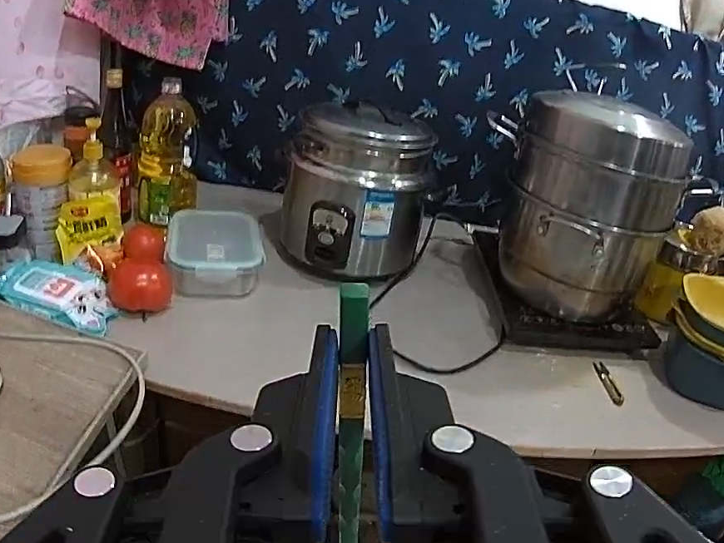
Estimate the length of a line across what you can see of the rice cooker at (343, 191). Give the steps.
True span ~ 22.4 cm
Edges: (287, 181), (423, 206)
Span in pixels = sqrt((423 - 287)**2 + (206 - 181)**2) = 138 px
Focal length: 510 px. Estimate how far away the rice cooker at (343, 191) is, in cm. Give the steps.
Depth = focal length * true span / span in pixels = 510 * 22.4 / 138 = 82.8 cm
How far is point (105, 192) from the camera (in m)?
0.71
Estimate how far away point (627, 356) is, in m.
0.73
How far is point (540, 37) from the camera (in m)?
0.93
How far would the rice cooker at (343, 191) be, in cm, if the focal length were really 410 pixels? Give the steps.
Depth = focal length * true span / span in pixels = 410 * 22.4 / 138 = 66.6 cm
